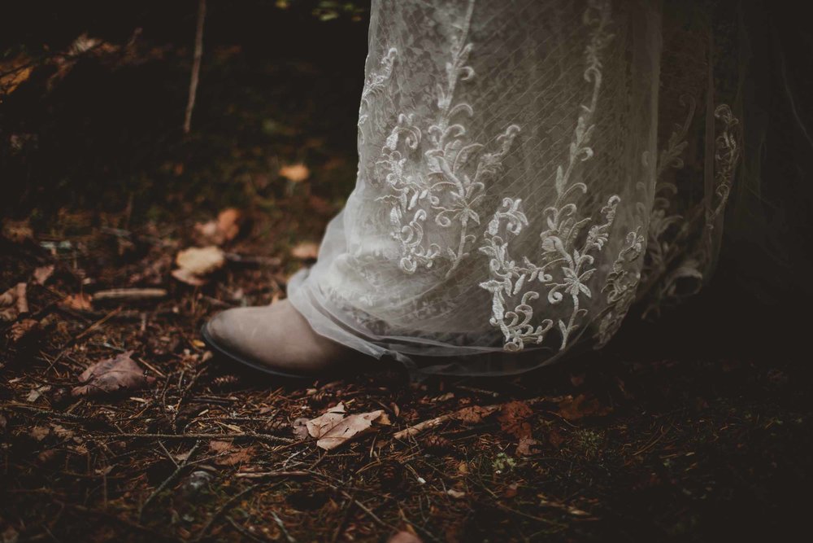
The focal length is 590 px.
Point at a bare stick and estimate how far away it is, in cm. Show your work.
Location: (210, 436)
Edge pixels: (112, 435), (296, 441)
Size in pixels = sqrt((296 - 112)^2 + (441 - 435)^2) = 184 px
Actual size ≈ 14.8 cm
Distance = focal length * actual size / size in pixels = 590 * 14.8 / 184 = 47.5 cm
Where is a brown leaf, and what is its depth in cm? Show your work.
Location: (112, 376)
Edge pixels: (71, 391), (154, 378)
Size in pixels = sqrt((154 - 71)^2 + (391 - 378)^2) = 84 px
Actual size ≈ 7.4 cm
Distance = focal length * actual size / size in pixels = 590 * 7.4 / 84 = 52.0 cm
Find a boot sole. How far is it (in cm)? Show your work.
Location: (245, 360)
Edge pixels: (201, 335), (311, 378)
Size in pixels = sqrt((311 - 201)^2 + (378 - 335)^2) = 118 px
Actual size ≈ 11.1 cm
Distance = focal length * actual size / size in pixels = 590 * 11.1 / 118 = 55.5 cm
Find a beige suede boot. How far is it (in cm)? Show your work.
Location: (276, 342)
Edge pixels: (206, 324), (368, 360)
Size in pixels = sqrt((368 - 206)^2 + (360 - 324)^2) = 166 px
Actual size ≈ 15.4 cm
Distance = focal length * actual size / size in pixels = 590 * 15.4 / 166 = 54.7 cm
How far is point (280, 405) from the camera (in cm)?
52.6
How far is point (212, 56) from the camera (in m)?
0.779
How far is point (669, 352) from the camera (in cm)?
55.7
